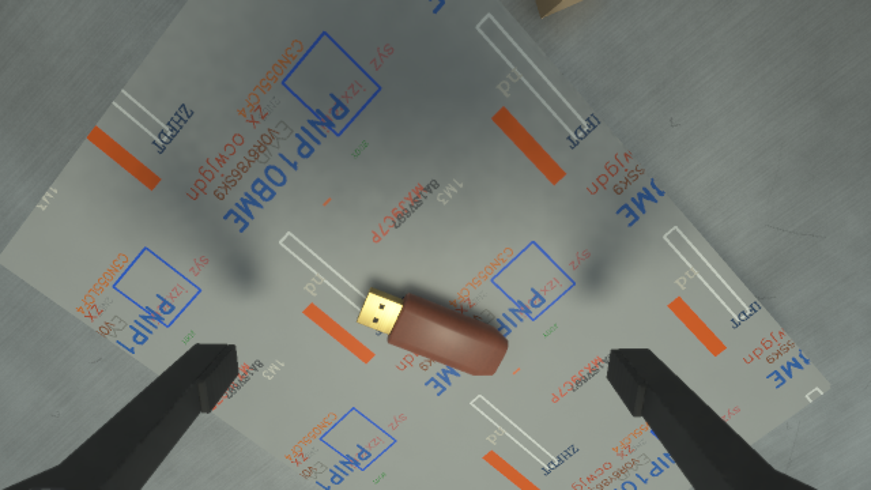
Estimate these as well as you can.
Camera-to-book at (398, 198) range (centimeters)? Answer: Around 13.7 cm.
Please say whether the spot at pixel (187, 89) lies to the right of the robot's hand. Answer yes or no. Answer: No.
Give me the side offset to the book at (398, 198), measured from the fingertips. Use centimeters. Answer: Left by 0.8 cm.
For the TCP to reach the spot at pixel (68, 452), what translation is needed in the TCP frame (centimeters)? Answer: Left by 16.3 cm, down by 8.1 cm, forward by 5.7 cm.
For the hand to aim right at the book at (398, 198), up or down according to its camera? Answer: Up.
